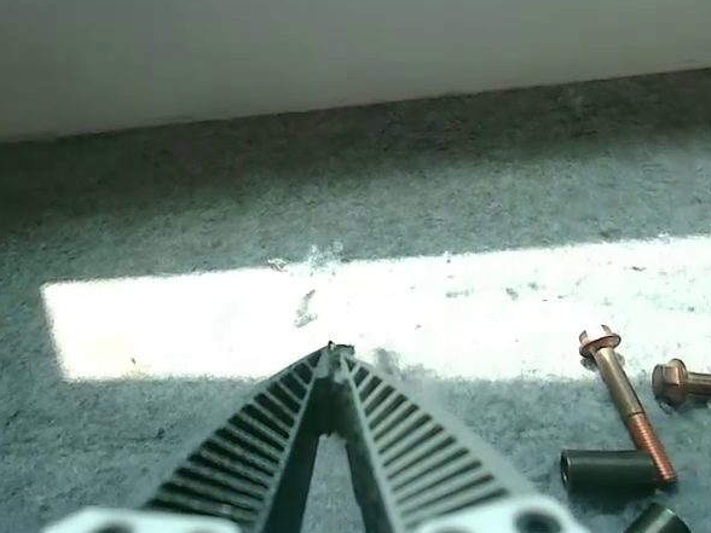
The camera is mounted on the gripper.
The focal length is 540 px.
How far off is the surface at column 677, row 39 from whoever took this picture in inches? Tell me briefly.
Answer:
16.2 in from the camera.
I want to know how far the surface at column 248, row 507 is from the camera. (Unit: inches) Tell me briefly.
Answer:
3.2 in, roughly.
In this picture, how far from the camera is the surface at column 649, row 61 in inches? Answer in a sentence.
Answer:
It's 16.7 in away.
Which is closer: the surface at column 478, row 68, the surface at column 705, row 354? Answer in a sentence.
Answer:
The surface at column 705, row 354 is in front.
what's the real distance the surface at column 440, row 168 to the surface at column 649, row 61
(Unit: inches) Answer in a sentence.
Answer:
I'd say 7.7 in.
I'm wondering how far the surface at column 677, row 39 is from the surface at column 478, row 68. (Unit: inches) Tell me briefly.
Answer:
Looks like 5.9 in.
